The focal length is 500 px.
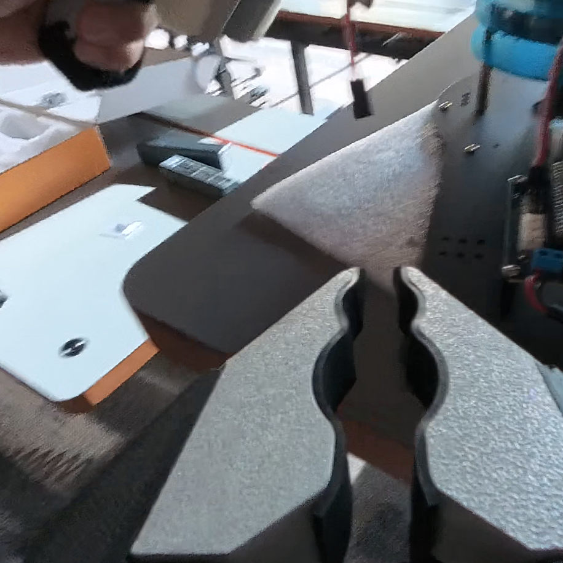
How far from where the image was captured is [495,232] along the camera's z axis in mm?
214

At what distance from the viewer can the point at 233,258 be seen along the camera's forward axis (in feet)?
0.830

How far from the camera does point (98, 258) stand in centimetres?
87.8

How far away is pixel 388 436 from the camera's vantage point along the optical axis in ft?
0.537
